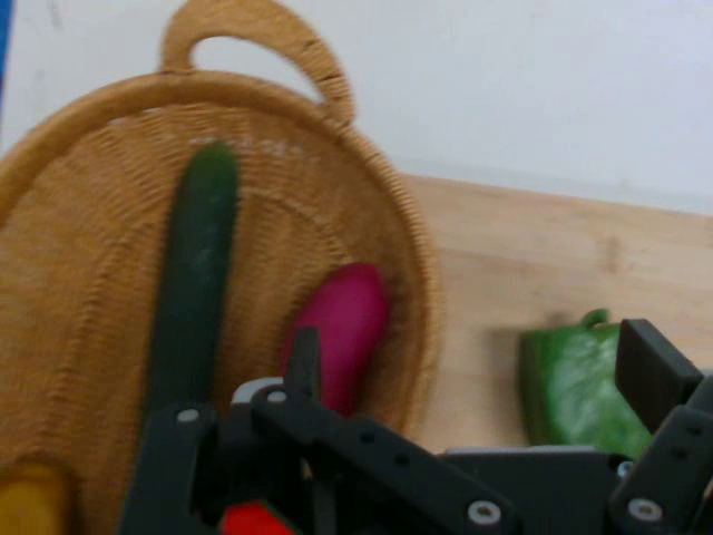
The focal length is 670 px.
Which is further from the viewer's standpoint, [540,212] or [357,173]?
[540,212]

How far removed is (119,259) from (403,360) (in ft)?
0.624

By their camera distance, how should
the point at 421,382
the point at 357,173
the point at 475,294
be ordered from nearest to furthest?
the point at 421,382 → the point at 357,173 → the point at 475,294

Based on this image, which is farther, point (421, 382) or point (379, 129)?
point (379, 129)

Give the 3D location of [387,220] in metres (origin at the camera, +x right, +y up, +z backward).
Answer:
(0.016, 0.026, -0.371)

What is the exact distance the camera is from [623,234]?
41.0 cm

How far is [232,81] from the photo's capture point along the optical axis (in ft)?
1.191

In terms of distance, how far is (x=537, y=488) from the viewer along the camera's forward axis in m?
0.108

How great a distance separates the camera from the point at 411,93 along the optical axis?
1.475ft

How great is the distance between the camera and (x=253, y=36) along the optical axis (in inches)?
13.19

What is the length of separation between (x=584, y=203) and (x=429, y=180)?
0.096m

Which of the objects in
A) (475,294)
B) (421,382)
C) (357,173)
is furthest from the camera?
(475,294)

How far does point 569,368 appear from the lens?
332 mm

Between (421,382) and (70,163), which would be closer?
(421,382)

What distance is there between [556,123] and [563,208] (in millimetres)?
62

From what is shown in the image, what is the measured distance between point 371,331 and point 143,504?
270mm

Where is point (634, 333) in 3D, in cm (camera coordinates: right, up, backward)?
(7.2, -1.7, -17.6)

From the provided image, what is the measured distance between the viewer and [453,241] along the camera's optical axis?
419 mm

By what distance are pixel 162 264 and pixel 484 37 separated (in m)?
0.256

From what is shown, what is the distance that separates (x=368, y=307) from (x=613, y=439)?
139 millimetres

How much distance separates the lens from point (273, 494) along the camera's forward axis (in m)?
0.135

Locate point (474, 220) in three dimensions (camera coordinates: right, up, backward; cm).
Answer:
(7.3, 2.9, -42.1)

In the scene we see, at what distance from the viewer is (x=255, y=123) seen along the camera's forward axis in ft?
1.299
